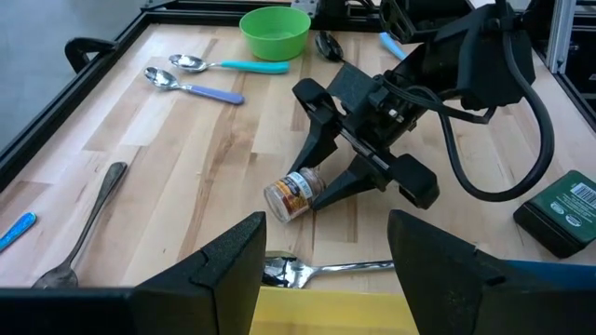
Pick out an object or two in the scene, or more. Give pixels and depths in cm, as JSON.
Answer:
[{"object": "jar", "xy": [297, 192], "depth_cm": 29.4}]

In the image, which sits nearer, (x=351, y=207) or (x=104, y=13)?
(x=351, y=207)

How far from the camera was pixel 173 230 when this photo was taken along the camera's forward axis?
31.1 cm

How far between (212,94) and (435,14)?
1.009 ft

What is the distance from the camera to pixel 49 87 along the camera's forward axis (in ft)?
6.512

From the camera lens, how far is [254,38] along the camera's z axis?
0.472 m

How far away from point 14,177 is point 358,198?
406 mm

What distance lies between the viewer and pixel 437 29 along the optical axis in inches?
10.12

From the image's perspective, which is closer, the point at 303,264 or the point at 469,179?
the point at 303,264

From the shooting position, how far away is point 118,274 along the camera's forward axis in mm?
282

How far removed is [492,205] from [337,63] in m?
0.312

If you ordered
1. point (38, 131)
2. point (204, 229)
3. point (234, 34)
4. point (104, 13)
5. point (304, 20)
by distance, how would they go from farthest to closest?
1. point (104, 13)
2. point (234, 34)
3. point (304, 20)
4. point (38, 131)
5. point (204, 229)

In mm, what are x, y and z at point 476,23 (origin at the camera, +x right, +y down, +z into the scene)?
(124, -104, 211)

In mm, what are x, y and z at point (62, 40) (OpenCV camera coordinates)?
(-1877, -1027, 2354)

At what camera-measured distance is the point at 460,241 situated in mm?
79

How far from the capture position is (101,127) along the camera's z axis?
16.15 inches

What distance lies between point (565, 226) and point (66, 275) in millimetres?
458

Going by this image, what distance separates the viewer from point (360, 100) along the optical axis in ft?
0.861
